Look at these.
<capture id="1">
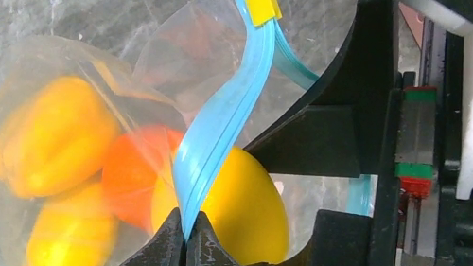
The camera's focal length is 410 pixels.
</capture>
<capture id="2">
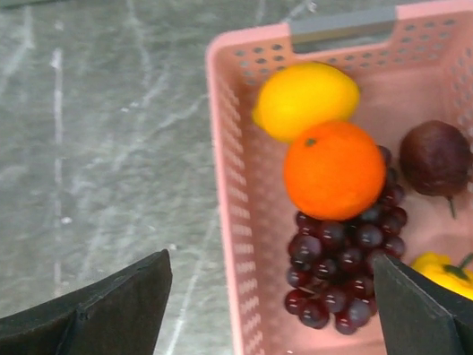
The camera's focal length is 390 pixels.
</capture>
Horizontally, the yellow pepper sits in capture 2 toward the right.
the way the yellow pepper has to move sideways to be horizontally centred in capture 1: right.
